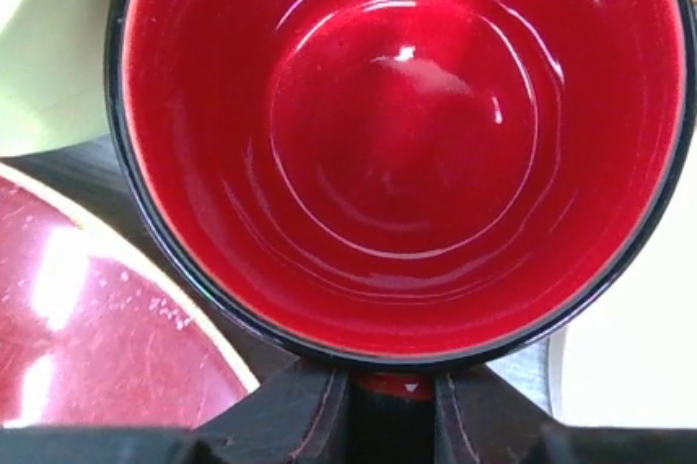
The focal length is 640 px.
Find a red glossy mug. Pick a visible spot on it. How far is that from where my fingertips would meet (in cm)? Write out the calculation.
Where the fingertips would meet: at (392, 327), depth ~ 14.9 cm
Red glossy mug: at (399, 80), depth ~ 13.9 cm
Ahead = object depth - fingertip depth = 13.9 - 14.9 = -1.0 cm
Right of the fingertips ~ 0.2 cm
Down from the fingertips ~ -5.5 cm
Distance = sqrt(ahead**2 + right**2 + down**2) = sqrt((-1.0)**2 + 0.2**2 + (-5.5)**2) = 5.6 cm
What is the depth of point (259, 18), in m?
0.12
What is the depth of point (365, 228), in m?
0.14
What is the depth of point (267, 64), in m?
0.13
